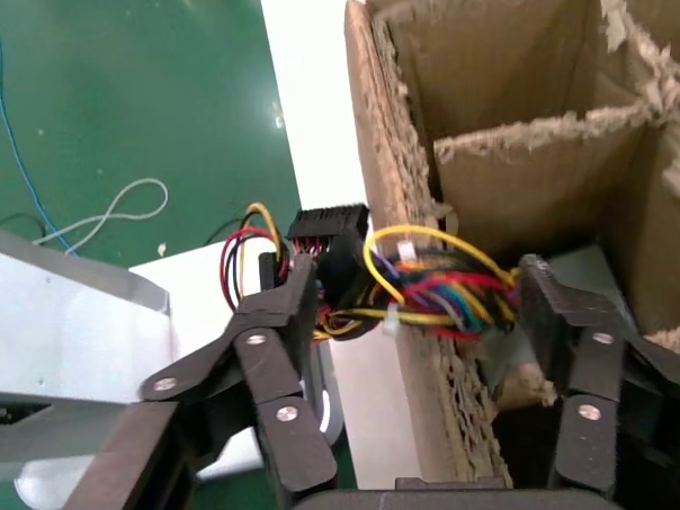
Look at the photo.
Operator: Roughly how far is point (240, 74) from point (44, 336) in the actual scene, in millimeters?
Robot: 1028 millimetres
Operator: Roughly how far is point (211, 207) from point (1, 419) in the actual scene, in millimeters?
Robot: 750 millimetres
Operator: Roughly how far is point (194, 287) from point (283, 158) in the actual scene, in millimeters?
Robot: 503 millimetres
